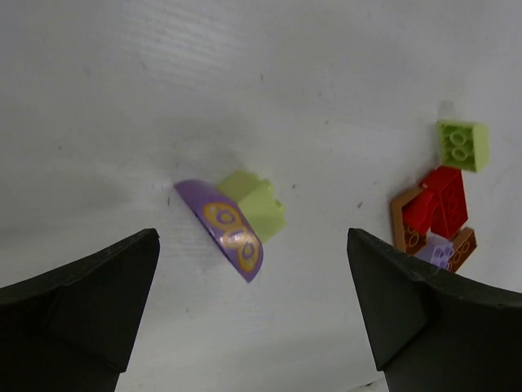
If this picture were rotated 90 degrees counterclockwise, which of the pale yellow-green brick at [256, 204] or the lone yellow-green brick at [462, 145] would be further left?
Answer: the lone yellow-green brick
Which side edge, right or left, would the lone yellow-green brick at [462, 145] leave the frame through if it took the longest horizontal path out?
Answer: left
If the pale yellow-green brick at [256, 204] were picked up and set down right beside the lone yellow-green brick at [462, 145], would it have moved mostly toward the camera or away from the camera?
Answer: away from the camera
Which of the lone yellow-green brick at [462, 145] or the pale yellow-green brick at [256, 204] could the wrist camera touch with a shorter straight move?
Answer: the pale yellow-green brick
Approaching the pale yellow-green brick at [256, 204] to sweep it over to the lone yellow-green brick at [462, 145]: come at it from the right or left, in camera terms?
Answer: left
